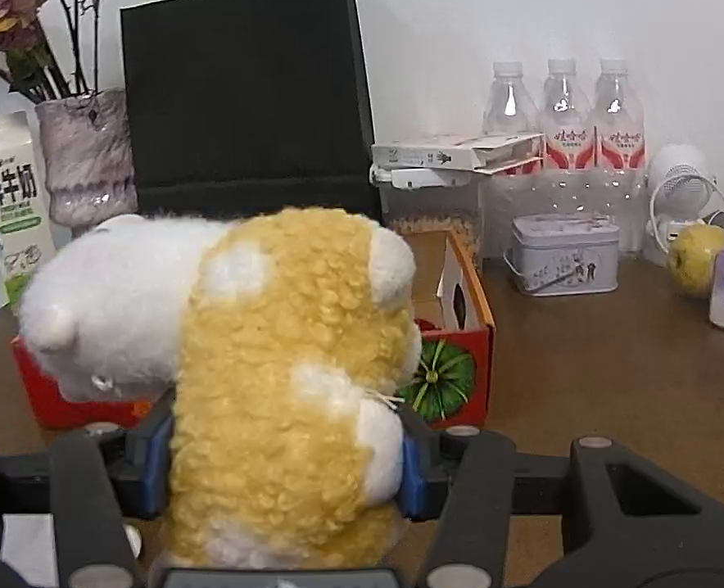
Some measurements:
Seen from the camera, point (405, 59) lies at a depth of 64.9 cm.
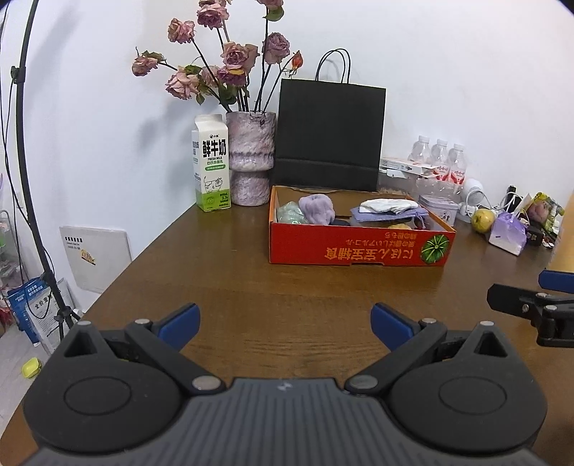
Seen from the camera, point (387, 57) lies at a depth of 58.1 cm.
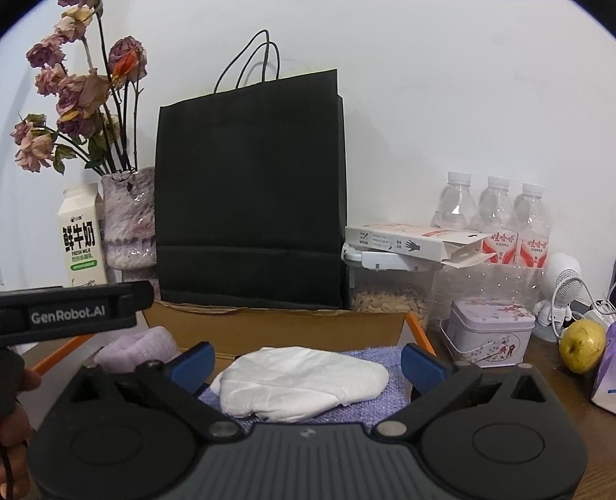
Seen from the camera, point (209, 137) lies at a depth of 30.1 cm.
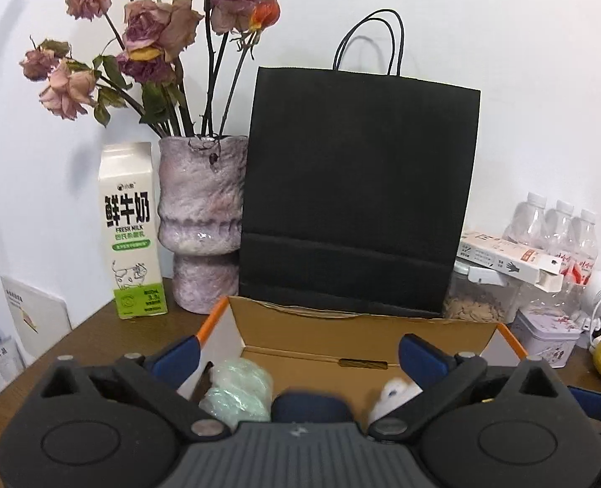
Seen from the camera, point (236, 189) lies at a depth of 37.5 cm.
